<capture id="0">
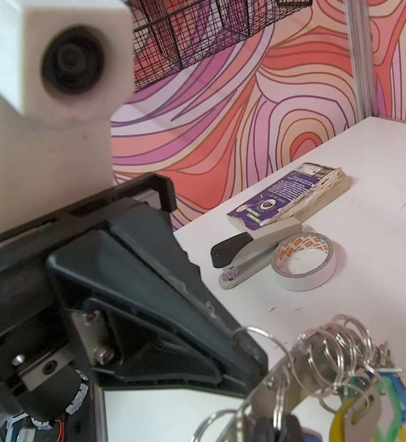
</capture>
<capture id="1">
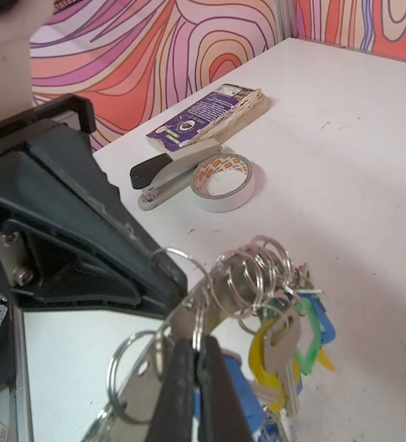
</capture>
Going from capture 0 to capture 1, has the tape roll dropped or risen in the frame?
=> risen
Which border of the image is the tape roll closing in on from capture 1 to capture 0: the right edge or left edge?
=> right edge
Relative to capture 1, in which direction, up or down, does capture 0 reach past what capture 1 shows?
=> up
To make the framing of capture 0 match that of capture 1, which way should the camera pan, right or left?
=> right
